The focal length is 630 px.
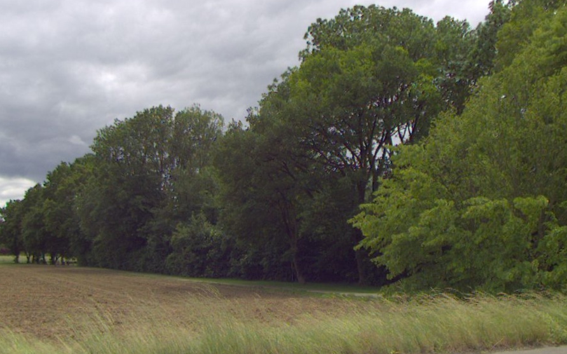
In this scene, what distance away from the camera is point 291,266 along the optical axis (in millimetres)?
59430

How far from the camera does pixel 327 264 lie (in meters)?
57.0

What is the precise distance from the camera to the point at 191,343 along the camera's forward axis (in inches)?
302

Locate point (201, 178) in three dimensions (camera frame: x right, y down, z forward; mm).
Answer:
(-10186, 124, 76948)

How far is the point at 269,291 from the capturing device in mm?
41509

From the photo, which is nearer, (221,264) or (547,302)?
(547,302)

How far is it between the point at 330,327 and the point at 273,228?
51.3 meters

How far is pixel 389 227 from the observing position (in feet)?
73.7

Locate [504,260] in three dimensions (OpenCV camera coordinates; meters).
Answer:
(6.36, 2.37, 18.87)

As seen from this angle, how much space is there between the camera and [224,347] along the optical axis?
25.8 feet

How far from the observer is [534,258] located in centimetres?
2103

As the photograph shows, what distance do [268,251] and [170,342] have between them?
5453 cm

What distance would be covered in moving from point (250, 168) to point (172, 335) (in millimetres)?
46443

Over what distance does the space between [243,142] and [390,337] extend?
42.1 metres

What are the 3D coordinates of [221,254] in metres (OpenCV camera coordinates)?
(-6.85, 8.15, 67.89)

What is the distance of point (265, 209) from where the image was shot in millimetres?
53288

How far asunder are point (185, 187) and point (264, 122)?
28296 mm

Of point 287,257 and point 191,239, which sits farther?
point 191,239

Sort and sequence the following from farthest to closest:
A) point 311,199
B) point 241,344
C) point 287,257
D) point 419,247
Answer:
point 287,257
point 311,199
point 419,247
point 241,344

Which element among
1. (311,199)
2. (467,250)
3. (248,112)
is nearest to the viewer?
(467,250)

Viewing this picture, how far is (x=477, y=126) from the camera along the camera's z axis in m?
21.4

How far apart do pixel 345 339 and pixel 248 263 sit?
55.3 metres

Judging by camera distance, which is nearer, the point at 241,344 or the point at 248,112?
the point at 241,344
